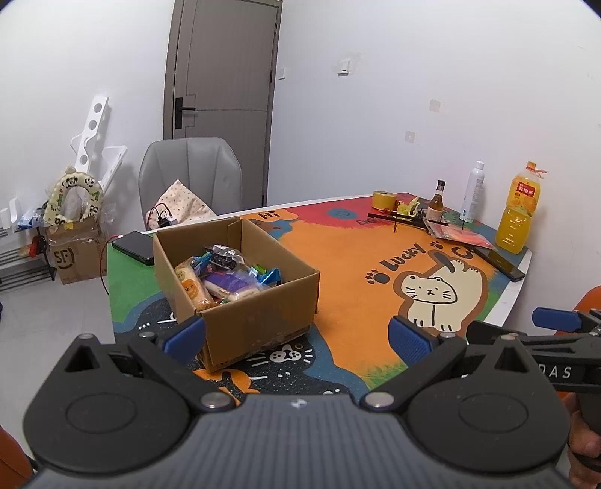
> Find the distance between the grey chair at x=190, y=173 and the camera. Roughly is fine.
roughly 121cm
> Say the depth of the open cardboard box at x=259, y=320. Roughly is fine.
roughly 30cm
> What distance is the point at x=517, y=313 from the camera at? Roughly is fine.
roughly 84cm
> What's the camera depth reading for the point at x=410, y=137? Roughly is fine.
roughly 119cm
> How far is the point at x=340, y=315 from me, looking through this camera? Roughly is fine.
roughly 42cm
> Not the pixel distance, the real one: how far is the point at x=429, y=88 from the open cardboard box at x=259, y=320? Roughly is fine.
roughly 127cm
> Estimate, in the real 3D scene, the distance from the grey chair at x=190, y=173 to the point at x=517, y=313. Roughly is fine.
roughly 155cm
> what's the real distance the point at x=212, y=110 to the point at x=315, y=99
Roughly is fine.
roughly 80cm
